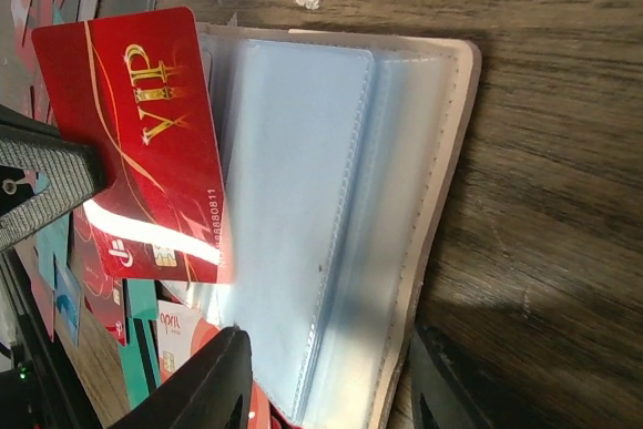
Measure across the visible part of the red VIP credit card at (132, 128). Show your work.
Actual span ≈ 8.5 cm
Opposite edges: (111, 17), (161, 280)
Span in pixels = √((161 − 111)² + (280 − 17)²) = 268 px
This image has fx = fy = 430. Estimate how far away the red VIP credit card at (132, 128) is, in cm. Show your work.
Distance = focal length × actual span / span in pixels = 430 × 8.5 / 268 = 13.6 cm
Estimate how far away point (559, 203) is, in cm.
7.6
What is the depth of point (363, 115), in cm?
9.5
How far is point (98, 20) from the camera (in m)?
0.124
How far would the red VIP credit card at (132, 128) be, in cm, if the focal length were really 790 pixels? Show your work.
Distance = focal length × actual span / span in pixels = 790 × 8.5 / 268 = 25.1 cm
